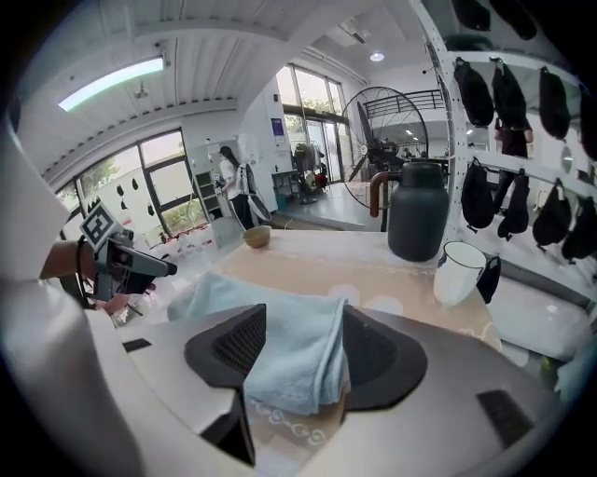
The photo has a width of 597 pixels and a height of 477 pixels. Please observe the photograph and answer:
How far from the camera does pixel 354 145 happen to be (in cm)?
480.9

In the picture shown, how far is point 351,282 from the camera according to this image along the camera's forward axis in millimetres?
277

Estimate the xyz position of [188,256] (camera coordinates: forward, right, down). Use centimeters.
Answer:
(224.5, -215.6, 39.1)

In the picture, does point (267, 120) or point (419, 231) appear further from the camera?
point (267, 120)

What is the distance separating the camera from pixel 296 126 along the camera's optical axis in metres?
3.48

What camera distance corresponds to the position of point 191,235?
222.2 centimetres

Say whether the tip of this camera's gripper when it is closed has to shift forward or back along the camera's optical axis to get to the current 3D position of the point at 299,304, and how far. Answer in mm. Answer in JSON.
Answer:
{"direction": "forward", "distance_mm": 98}

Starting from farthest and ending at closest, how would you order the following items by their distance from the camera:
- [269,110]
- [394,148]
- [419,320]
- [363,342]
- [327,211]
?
1. [269,110]
2. [327,211]
3. [394,148]
4. [419,320]
5. [363,342]

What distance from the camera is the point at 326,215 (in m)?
2.12

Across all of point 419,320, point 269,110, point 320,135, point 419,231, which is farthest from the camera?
point 320,135

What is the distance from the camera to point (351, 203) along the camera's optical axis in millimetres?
2501

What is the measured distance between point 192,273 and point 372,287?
8.190 ft

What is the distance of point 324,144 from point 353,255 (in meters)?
5.09

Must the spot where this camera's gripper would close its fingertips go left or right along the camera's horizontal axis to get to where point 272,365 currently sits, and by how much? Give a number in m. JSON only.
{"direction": "left", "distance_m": 0.033}

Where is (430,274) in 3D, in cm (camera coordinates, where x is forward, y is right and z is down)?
(23.5, 27.7, 8.2)

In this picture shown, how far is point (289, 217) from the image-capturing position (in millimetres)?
2653

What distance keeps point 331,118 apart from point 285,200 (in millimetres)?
3797

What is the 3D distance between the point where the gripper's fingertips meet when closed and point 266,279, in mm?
248

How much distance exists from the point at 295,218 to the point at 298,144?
2.32 m

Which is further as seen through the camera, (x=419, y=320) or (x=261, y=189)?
(x=261, y=189)

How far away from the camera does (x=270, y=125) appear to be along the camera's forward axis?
2.84 m

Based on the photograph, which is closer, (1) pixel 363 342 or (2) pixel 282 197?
(1) pixel 363 342

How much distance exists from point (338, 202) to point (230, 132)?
2.70 meters

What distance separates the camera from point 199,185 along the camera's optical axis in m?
2.08

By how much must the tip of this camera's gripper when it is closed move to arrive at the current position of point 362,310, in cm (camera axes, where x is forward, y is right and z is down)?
(-1.6, 5.1, 0.1)

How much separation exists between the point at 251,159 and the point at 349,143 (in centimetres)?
429.0

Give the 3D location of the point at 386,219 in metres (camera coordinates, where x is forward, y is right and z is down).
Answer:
(0.974, 0.645, -0.128)
